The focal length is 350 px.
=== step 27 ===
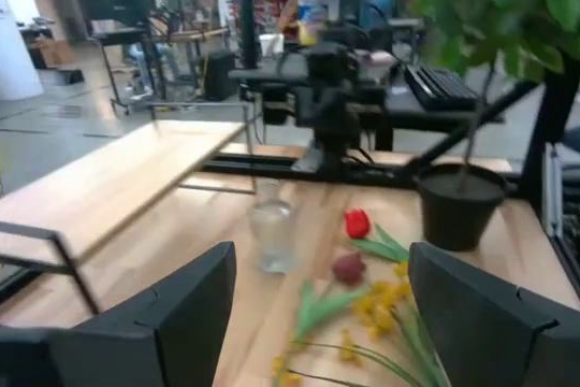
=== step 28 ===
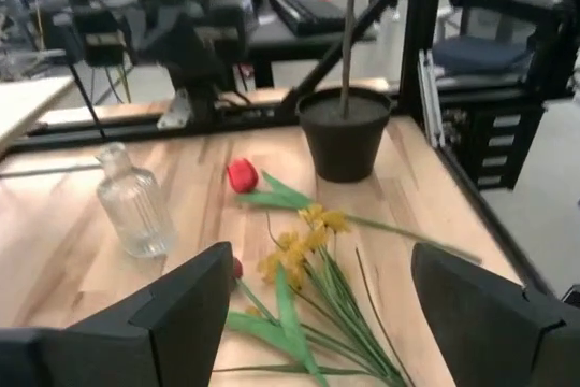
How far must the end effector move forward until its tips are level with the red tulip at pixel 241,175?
0.347 m
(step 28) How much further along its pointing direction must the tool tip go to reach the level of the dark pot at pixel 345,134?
0.321 m
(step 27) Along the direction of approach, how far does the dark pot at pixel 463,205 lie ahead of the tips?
0.330 m
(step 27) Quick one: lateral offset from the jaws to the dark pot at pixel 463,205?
right by 0.215 m
